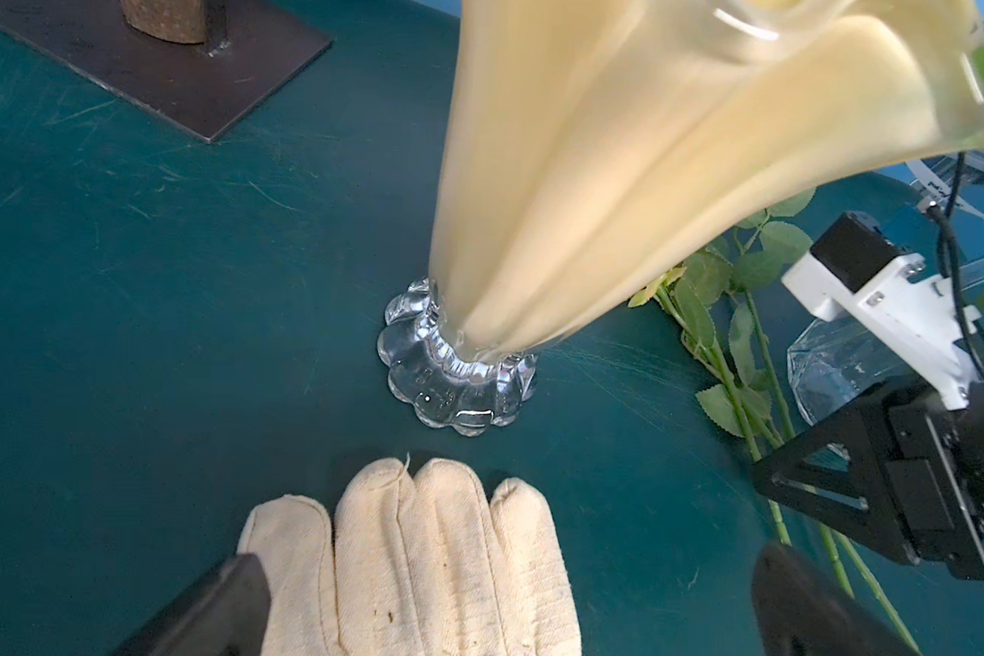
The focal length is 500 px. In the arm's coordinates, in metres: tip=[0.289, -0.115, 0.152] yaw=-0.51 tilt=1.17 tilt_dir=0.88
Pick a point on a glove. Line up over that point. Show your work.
Glove: at (427, 546)
Going straight down, the gripper lands at: (379, 615)
Gap right in the picture ≈ 0.015 m
Gap up in the picture ≈ 0.023 m
Picture right, in the arm's axes = (cos(yaw), sin(yaw)) = (cos(-0.51), sin(-0.51)) = (0.873, -0.488)
Picture up, in the arm's axes = (-sin(yaw), cos(yaw)) = (0.488, 0.873)
Move = gap right * picture right + gap up * picture up = 0.015 * (0.873, -0.488) + 0.023 * (0.488, 0.873) = (0.024, 0.013) m
Goal = tip + move = (0.289, -0.115) + (0.024, 0.013) = (0.313, -0.102) m
Distance to move = sqrt(0.024^2 + 0.013^2) = 0.027 m
Lined up before the move (within 0.02 m)? 0.027 >= 0.02, so no
